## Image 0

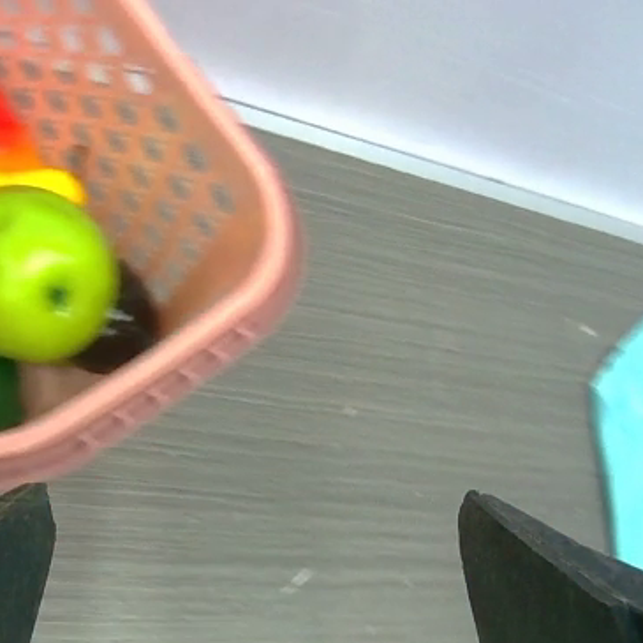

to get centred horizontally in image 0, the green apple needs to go right.
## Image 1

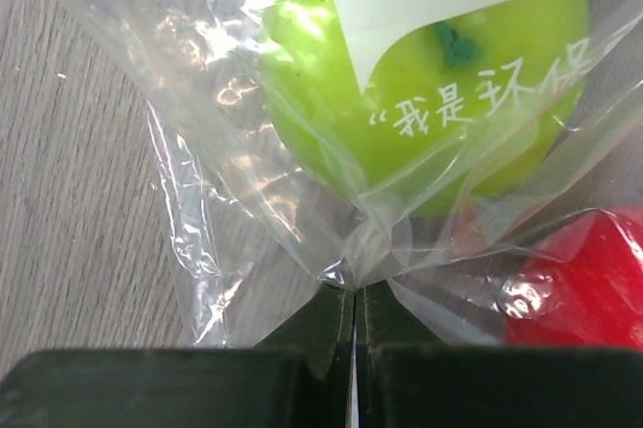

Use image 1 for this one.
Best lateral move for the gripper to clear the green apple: left.
